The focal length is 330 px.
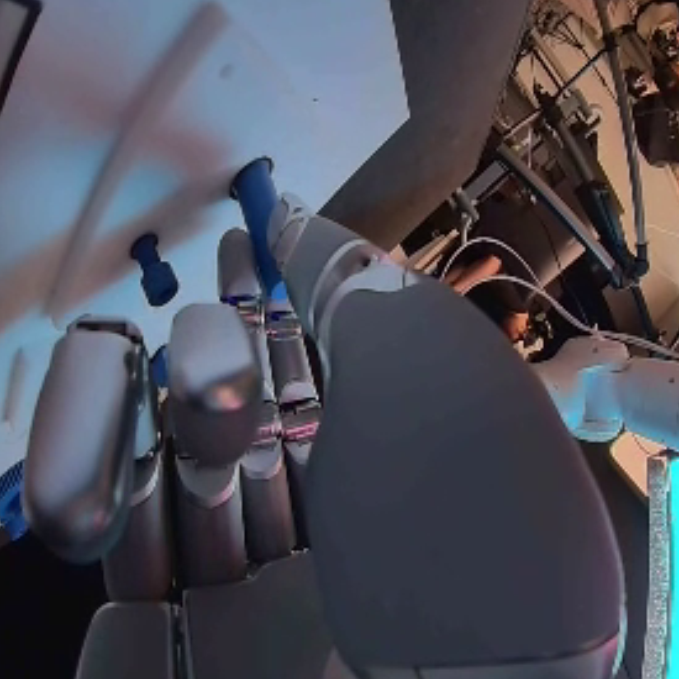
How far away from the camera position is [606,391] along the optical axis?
0.37 metres

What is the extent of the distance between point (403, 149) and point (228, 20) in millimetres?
210

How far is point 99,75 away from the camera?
0.191ft

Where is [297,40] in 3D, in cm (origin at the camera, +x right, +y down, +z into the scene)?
(-1.5, -8.1, 9.6)

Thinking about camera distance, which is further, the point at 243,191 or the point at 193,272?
the point at 193,272

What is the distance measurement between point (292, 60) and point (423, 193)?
0.37m

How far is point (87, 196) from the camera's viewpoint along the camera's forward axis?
8.1 centimetres

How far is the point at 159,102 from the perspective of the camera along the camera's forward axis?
0.08 metres

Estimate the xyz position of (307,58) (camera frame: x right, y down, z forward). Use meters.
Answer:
(-0.012, -0.083, 0.106)

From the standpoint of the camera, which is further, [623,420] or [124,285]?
[623,420]

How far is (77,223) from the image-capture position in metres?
0.09

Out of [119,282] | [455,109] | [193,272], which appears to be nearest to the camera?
[119,282]

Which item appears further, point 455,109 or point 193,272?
point 455,109

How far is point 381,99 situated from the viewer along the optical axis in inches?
6.53

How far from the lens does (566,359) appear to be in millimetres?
405

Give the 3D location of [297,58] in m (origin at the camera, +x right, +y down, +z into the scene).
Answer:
(-0.015, -0.080, 0.102)

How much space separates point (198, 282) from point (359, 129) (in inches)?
4.49

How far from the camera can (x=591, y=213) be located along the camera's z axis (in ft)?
1.89

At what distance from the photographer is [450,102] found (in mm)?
237

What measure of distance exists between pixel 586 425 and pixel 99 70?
0.55 m

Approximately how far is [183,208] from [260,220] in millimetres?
32

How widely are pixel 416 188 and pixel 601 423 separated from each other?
0.37 metres

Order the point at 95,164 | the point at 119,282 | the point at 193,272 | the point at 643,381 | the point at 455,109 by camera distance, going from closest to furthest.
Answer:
the point at 95,164
the point at 119,282
the point at 193,272
the point at 455,109
the point at 643,381
